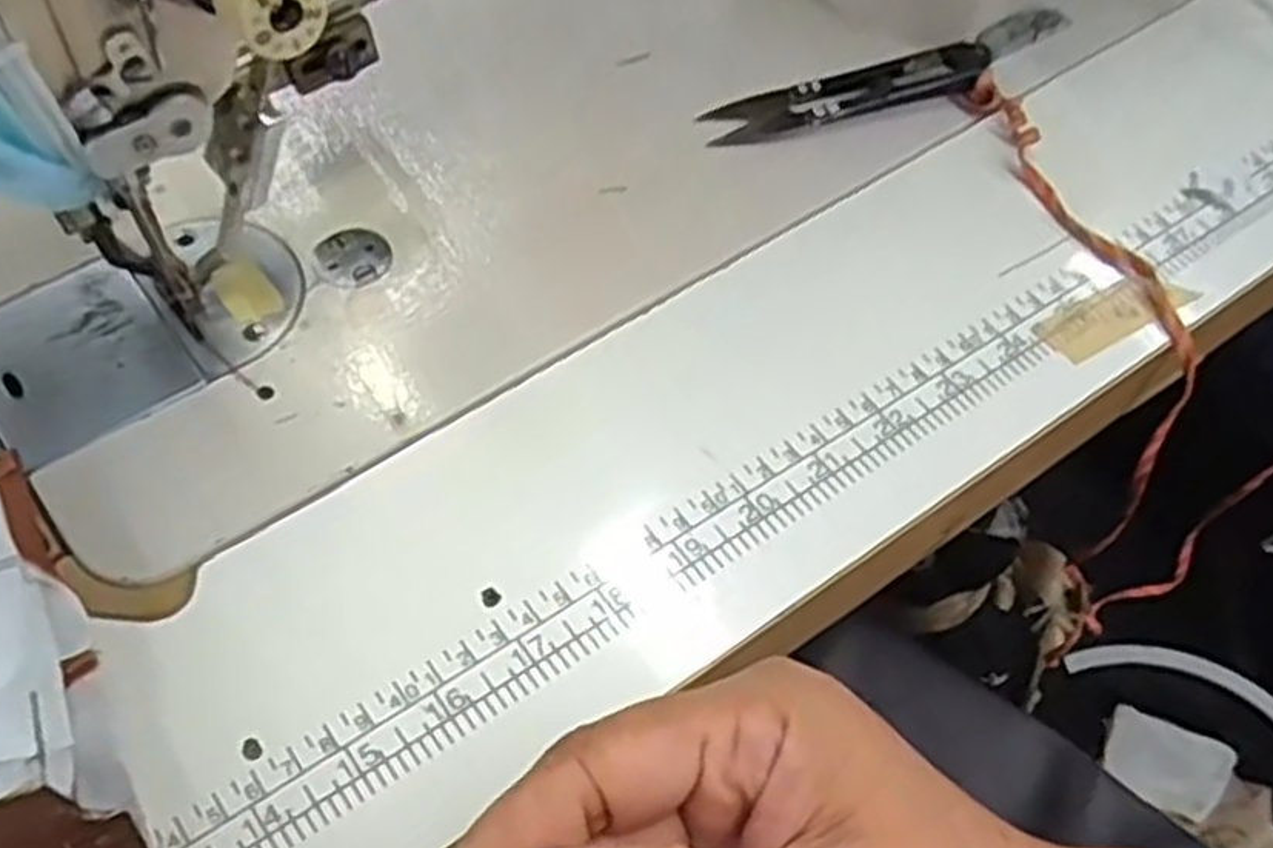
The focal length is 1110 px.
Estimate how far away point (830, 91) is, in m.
0.38
